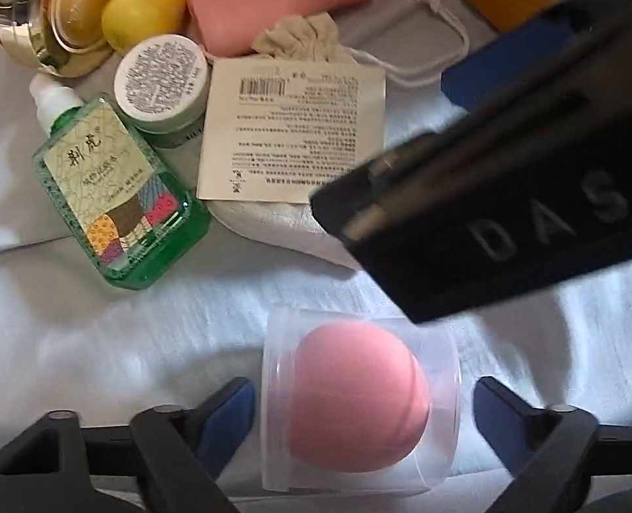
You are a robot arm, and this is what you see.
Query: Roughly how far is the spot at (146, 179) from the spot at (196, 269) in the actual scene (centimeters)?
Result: 4 cm
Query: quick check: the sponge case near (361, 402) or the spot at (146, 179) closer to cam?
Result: The sponge case near (361, 402)
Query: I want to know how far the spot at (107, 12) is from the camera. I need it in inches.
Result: 7 in
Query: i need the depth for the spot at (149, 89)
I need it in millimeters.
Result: 177 mm
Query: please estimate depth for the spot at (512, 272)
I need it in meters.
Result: 0.06 m
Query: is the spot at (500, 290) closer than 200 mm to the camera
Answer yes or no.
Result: Yes
